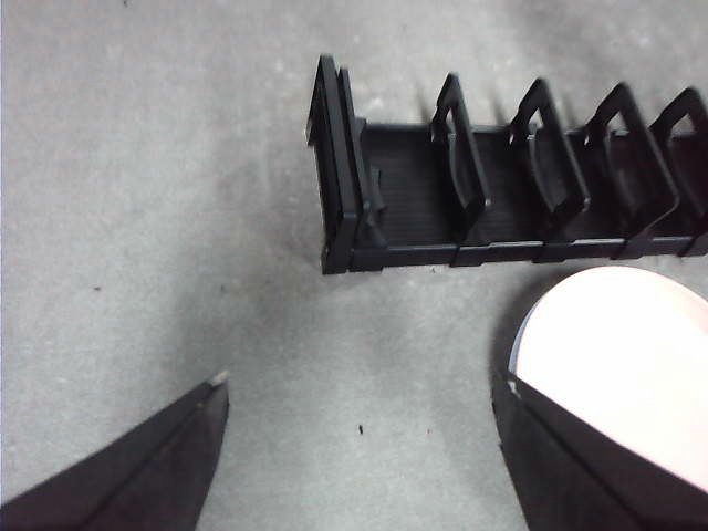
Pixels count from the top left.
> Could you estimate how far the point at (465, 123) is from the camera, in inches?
13.2 inches
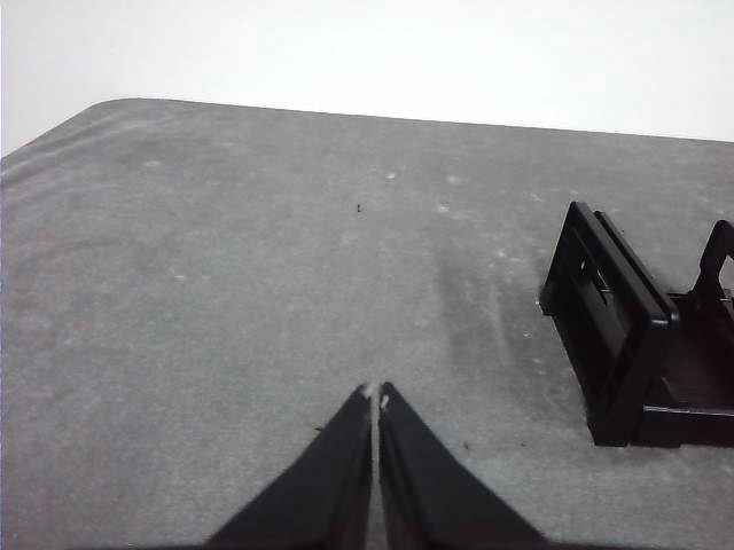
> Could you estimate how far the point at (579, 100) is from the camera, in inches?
26.3 inches
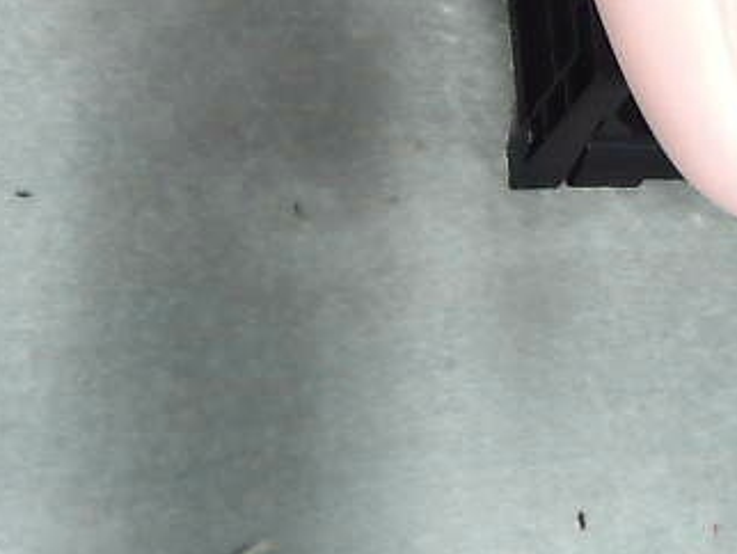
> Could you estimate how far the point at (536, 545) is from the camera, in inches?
11.6 inches
